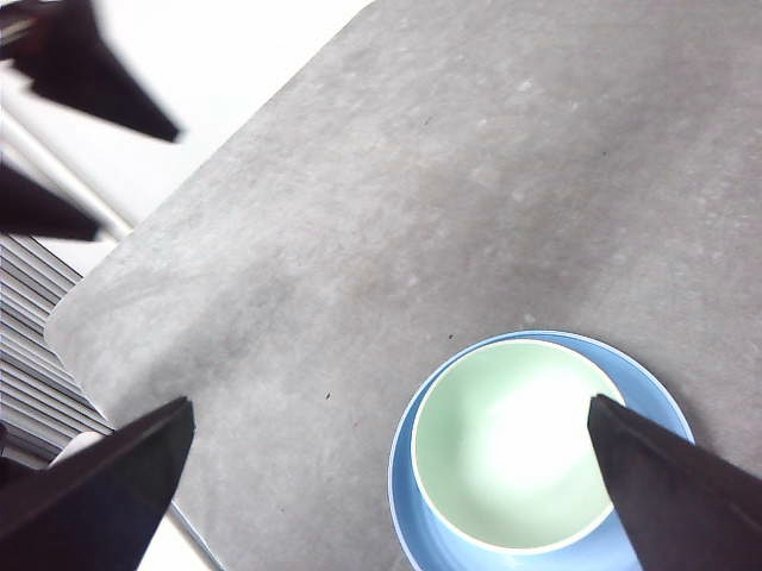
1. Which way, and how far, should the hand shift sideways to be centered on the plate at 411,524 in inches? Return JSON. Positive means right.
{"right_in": 0.5}
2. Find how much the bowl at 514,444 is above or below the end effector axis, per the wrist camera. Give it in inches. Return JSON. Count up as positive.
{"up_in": -6.9}
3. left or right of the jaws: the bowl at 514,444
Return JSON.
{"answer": "right"}
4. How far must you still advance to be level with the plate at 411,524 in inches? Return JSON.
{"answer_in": 7.0}
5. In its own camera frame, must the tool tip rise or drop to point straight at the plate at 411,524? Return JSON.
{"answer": "down"}
